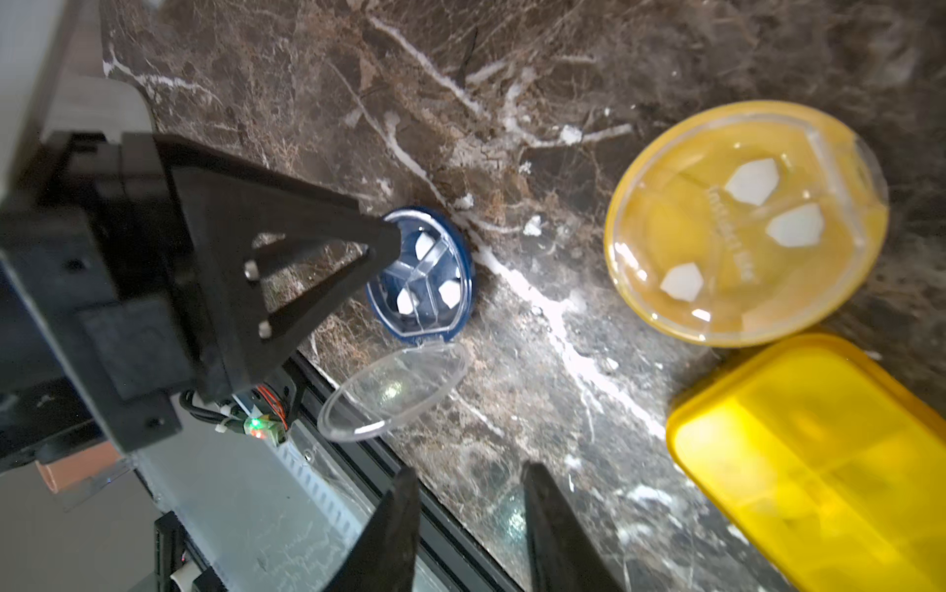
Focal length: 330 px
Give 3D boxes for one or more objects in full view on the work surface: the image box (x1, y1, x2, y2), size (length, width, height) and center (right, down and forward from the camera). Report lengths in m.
- yellow round pill box: [604, 101, 888, 347], [0.074, 0.073, 0.019], [0.090, -0.022, 0.119] m

